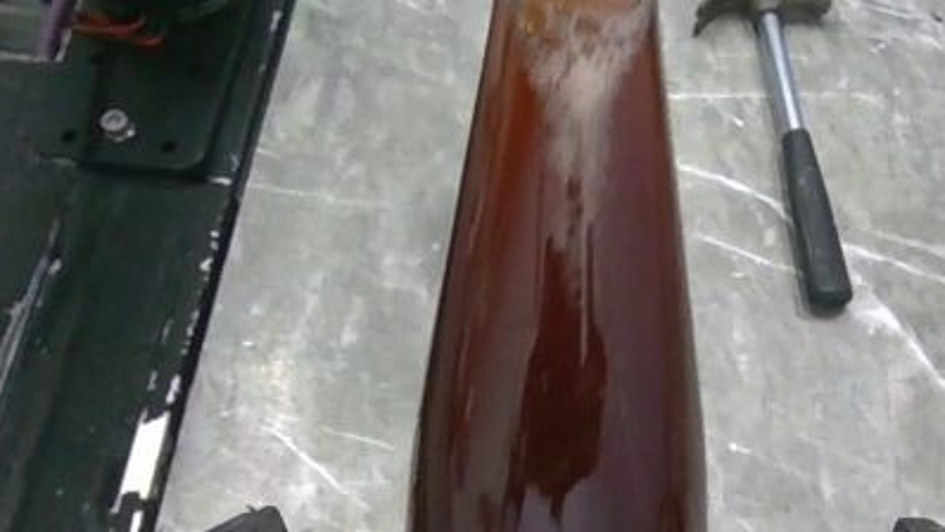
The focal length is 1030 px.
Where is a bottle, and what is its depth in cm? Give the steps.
Pixel: (556, 488)
Endpoints: (421, 415), (699, 415)
Span in the image = 699 - 421 = 278 px
True span ~ 6.0 cm
Depth = focal length * true span / span in the image = 1030 * 6.0 / 278 = 22.2 cm
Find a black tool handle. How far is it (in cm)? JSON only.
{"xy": [815, 238], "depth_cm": 41.7}
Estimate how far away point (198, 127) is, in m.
0.419
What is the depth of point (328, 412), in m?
0.386
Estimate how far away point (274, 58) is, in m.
0.447
